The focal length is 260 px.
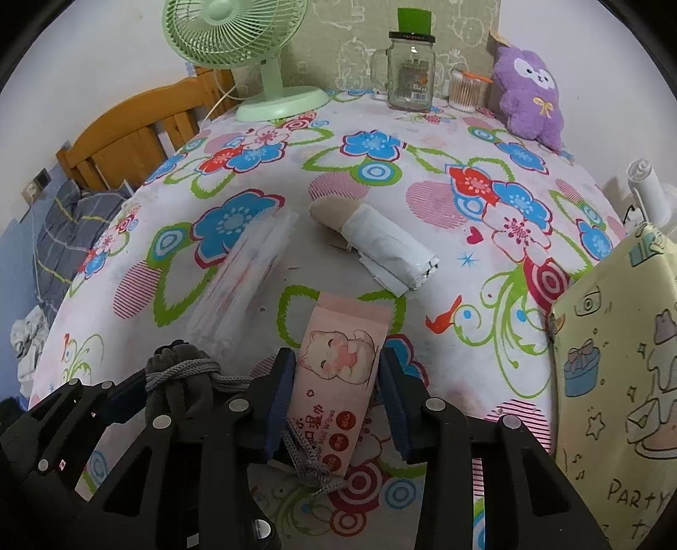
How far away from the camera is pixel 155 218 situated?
22.1 centimetres

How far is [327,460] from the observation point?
9.9 cm

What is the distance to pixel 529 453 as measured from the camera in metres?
0.05

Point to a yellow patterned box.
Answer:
(622, 360)

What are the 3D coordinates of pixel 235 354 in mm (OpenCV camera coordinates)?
(-57, 37, 138)

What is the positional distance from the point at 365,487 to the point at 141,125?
869 mm

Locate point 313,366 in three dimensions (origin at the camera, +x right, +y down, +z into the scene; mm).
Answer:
(-10, 35, 115)

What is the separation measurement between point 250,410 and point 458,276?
0.14 m

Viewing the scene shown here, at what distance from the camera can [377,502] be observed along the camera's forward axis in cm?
9.2

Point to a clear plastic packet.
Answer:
(241,279)

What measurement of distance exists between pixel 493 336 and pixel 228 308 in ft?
0.50

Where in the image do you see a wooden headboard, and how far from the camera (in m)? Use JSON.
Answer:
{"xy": [140, 136], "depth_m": 0.496}

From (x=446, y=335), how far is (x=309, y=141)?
0.27 metres

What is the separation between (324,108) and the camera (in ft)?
1.16

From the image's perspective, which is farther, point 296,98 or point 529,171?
point 296,98

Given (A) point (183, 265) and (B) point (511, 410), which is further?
(A) point (183, 265)

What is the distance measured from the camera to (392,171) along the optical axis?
0.739 ft

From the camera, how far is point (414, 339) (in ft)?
0.45

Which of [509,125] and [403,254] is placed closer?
[403,254]

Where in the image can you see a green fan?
(237, 42)

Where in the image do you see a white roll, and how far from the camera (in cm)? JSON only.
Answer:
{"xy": [381, 246], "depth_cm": 15.1}

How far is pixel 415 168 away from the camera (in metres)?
0.23

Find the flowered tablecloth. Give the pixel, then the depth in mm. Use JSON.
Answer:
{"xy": [423, 169], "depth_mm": 227}
